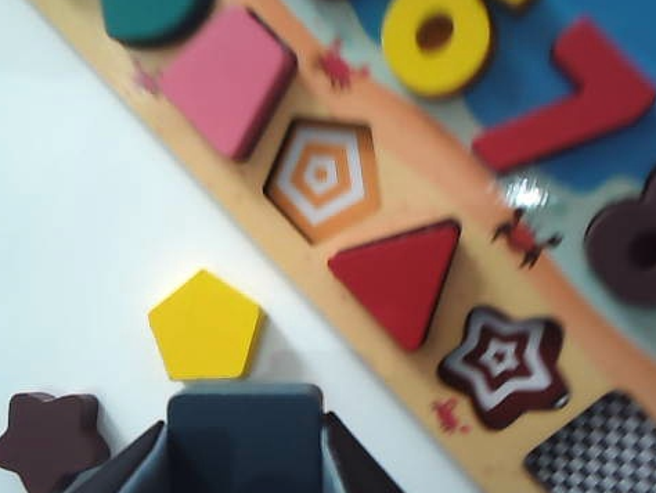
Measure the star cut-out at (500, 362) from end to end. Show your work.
Real span ≈ 3.3 cm
Endpoints: (495, 309), (507, 427)
Span in pixels = √((507 − 495)² + (427 − 309)²) = 119 px
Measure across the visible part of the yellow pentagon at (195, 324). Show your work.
Real span ≈ 3.5 cm
Endpoints: (150, 326), (263, 323)
Span in pixels = √((263 − 150)² + (326 − 323)²) = 113 px
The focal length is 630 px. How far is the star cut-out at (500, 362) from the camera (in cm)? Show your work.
Distance from the camera = focal length × real span / span in pixels = 630 × 3.3 / 119 = 17.5 cm
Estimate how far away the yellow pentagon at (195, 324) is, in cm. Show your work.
Distance from the camera = focal length × real span / span in pixels = 630 × 3.5 / 113 = 19.5 cm
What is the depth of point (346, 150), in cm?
18.2
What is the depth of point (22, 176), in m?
0.209
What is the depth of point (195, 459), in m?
0.115
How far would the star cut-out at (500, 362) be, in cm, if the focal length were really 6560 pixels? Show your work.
Distance from the camera = focal length × real span / span in pixels = 6560 × 3.3 / 119 = 181.9 cm
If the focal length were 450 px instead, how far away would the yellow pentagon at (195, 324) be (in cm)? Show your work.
Distance from the camera = focal length × real span / span in pixels = 450 × 3.5 / 113 = 13.9 cm
